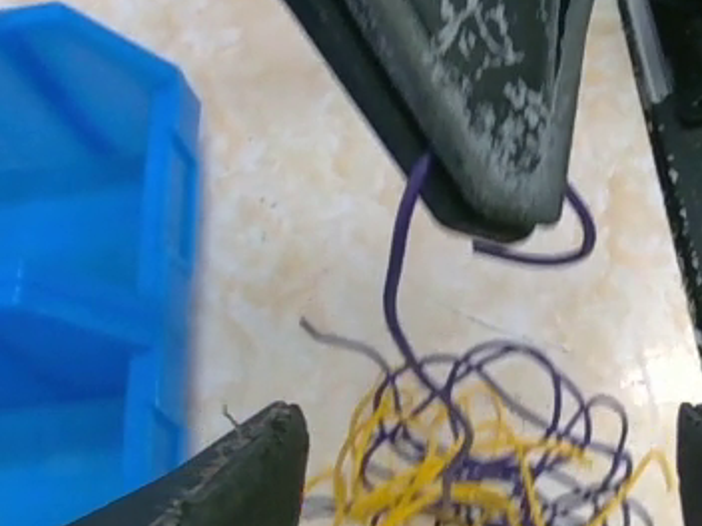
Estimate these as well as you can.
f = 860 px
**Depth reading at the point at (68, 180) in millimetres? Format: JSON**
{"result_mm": 546}

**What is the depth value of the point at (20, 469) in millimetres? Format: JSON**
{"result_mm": 467}

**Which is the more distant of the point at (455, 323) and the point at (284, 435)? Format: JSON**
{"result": "point at (455, 323)"}

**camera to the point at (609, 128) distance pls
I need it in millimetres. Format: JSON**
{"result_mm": 478}

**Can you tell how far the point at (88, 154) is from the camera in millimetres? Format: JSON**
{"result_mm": 543}

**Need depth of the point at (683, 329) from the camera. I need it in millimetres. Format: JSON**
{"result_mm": 416}

